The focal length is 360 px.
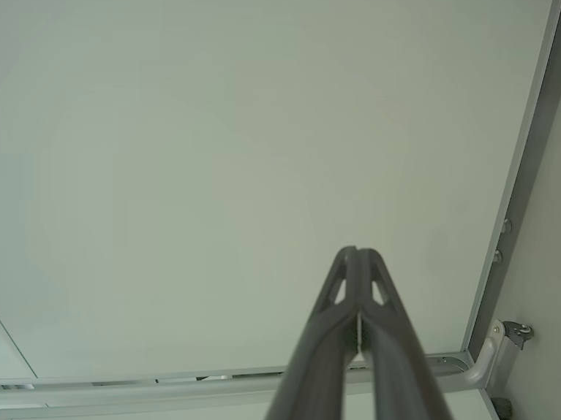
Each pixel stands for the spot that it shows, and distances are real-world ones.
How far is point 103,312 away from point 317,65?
2.431 feet

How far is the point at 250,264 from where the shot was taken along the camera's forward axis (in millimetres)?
827

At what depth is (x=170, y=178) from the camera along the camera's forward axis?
2.436 ft

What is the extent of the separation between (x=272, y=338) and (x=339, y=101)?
612 millimetres

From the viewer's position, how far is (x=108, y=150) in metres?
0.72

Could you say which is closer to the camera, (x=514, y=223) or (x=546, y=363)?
(x=546, y=363)

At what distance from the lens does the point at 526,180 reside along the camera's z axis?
74.1 centimetres

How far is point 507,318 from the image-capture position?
0.81m

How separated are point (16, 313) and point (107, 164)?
1.575 feet

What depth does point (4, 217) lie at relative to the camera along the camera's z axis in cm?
80.0

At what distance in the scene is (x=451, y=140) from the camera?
2.176 feet

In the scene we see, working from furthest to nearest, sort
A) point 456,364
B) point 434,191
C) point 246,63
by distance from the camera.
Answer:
point 456,364
point 434,191
point 246,63

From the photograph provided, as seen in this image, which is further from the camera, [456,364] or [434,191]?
[456,364]

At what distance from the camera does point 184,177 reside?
740mm

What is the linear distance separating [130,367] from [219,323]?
11.57 inches

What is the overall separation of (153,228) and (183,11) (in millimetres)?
413

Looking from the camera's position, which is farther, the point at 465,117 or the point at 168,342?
the point at 168,342

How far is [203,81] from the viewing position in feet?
2.16

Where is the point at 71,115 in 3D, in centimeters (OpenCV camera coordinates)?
(-35.7, -16.4, 69.6)

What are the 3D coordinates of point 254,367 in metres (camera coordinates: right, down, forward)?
(-0.068, 0.430, 0.982)

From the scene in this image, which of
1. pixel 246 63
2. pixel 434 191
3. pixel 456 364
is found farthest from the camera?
pixel 456 364

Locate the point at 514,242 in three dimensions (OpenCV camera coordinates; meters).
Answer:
(0.565, 0.078, 0.784)

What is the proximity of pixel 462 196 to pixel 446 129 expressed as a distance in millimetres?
156
